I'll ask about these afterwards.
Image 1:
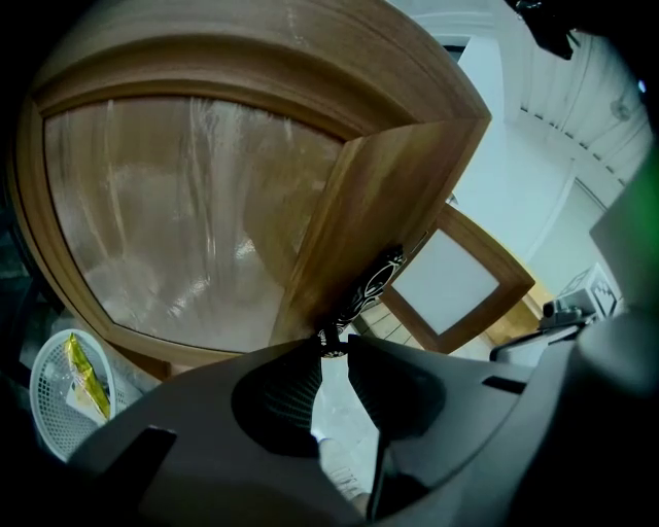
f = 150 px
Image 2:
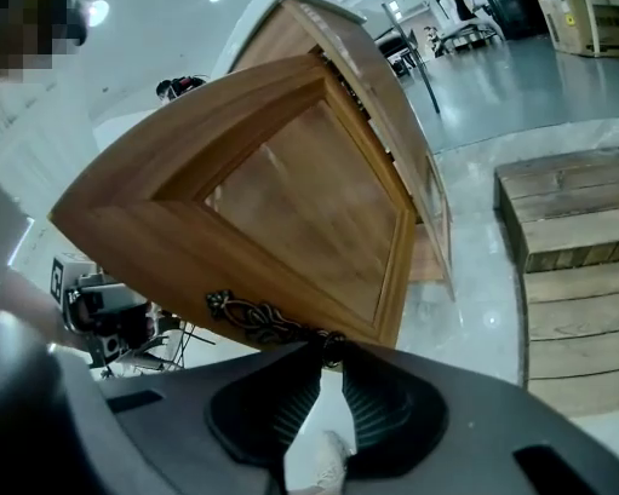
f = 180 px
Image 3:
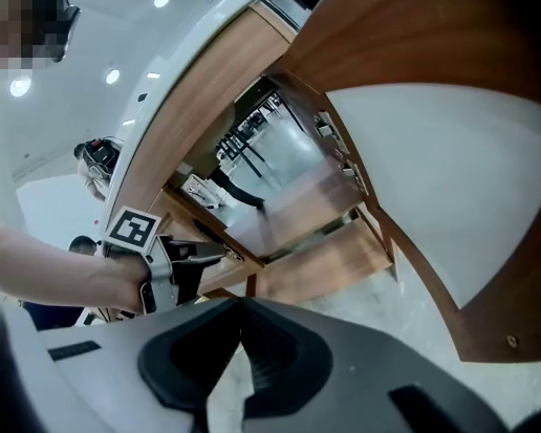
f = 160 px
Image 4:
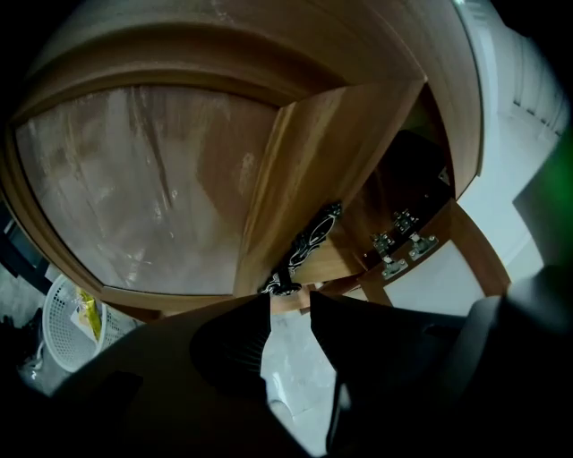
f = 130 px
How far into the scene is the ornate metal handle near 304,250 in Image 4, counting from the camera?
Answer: about 0.091 m
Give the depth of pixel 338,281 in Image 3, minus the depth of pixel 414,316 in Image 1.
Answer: 0.142 m
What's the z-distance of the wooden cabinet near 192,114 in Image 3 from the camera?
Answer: about 0.173 m
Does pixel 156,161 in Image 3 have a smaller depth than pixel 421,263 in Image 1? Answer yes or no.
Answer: yes
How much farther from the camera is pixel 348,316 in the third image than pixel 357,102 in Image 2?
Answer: 0.303 m
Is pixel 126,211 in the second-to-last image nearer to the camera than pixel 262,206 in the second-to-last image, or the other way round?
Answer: pixel 126,211 in the second-to-last image
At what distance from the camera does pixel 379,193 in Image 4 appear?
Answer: about 0.302 m
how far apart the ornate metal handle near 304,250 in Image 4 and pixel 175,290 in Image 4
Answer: about 0.127 m
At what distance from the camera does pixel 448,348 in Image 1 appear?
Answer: about 0.287 m
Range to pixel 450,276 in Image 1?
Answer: about 0.288 m
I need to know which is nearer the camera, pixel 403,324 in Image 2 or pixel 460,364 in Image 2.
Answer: pixel 460,364 in Image 2
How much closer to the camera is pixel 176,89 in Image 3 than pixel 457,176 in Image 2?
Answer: 0.346 m
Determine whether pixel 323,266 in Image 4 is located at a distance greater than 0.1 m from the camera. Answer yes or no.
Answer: yes
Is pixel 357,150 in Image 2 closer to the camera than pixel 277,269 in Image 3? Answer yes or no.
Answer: yes
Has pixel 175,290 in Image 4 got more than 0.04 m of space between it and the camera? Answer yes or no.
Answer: yes
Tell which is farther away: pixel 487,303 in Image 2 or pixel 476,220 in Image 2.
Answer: pixel 476,220 in Image 2
